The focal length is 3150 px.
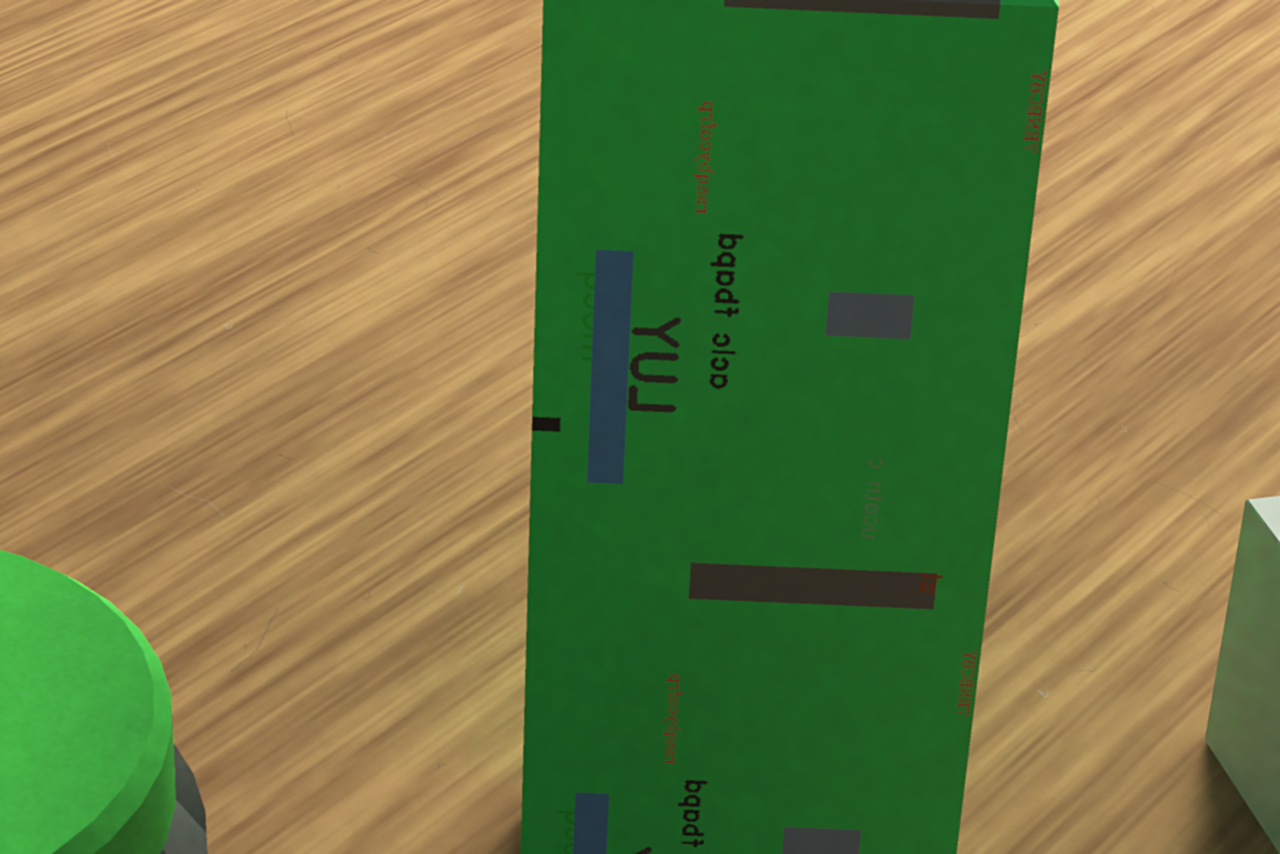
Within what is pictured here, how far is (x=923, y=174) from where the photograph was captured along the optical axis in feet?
1.399

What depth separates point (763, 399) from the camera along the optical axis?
1.463 feet

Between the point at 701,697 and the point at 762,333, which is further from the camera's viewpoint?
the point at 701,697

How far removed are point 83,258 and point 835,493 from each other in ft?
1.091

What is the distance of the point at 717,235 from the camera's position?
1.417ft

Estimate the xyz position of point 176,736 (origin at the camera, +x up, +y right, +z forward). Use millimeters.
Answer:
(-58, -87, 589)

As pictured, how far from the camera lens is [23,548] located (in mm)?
639

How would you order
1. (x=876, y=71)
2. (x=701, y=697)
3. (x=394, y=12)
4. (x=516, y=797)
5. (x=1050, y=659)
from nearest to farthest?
(x=876, y=71)
(x=701, y=697)
(x=516, y=797)
(x=1050, y=659)
(x=394, y=12)

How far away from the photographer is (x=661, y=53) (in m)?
0.418

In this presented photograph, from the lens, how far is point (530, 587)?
464 millimetres

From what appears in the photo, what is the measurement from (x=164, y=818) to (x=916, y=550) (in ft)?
0.455

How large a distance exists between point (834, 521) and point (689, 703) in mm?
39

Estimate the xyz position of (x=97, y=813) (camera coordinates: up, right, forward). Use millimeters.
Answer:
(-43, -60, 347)

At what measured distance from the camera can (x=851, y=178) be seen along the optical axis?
1.401 feet

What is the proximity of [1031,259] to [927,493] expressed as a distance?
315 millimetres

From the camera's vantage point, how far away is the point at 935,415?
0.447 meters

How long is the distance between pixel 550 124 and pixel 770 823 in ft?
0.407

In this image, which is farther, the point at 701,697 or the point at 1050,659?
the point at 1050,659

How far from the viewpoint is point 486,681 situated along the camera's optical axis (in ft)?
1.992

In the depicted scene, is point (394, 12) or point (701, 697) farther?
point (394, 12)

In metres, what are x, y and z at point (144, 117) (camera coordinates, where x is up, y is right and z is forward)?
(0.079, -0.127, 0.805)

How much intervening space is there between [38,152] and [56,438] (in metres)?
0.135

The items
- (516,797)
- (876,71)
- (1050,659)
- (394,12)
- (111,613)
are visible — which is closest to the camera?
(111,613)
